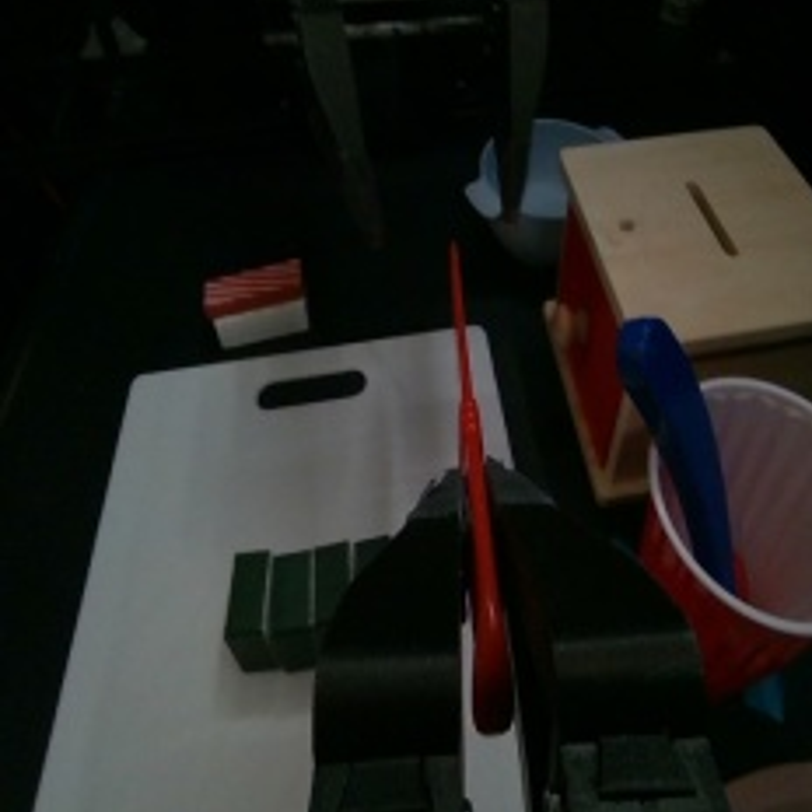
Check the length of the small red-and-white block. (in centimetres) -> 6.7 centimeters
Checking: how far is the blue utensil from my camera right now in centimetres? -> 21.4 centimeters
